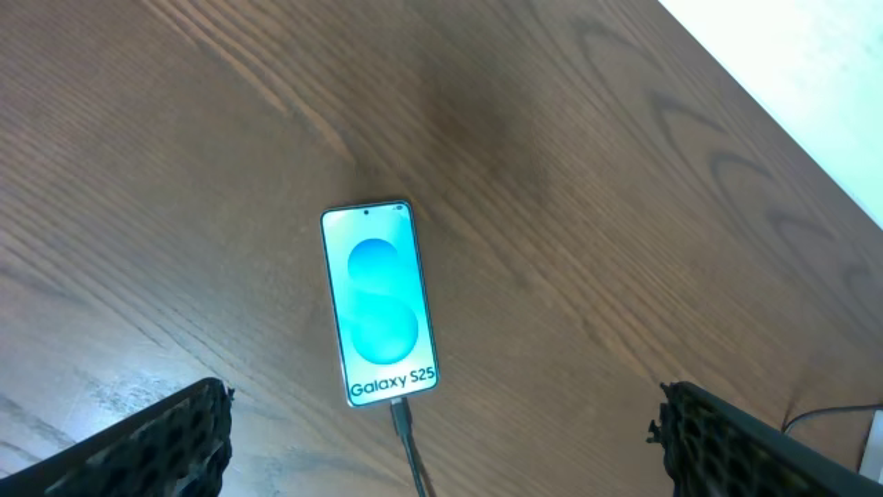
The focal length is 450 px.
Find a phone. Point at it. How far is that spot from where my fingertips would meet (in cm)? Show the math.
Where the fingertips would meet: at (440, 407), depth ≈ 9.5 cm
Phone: at (369, 236), depth ≈ 33.7 cm
Ahead = object depth - fingertip depth = 33.7 - 9.5 = 24.2 cm
Right of the fingertips ≈ -5.6 cm
Down from the fingertips ≈ -4.3 cm
Total distance = √(ahead² + right² + down²) = √(24.2² + (-5.6)² + (-4.3)²) = 25.2 cm
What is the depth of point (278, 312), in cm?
31.9
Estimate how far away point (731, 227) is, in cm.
47.7
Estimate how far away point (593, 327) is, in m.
0.407
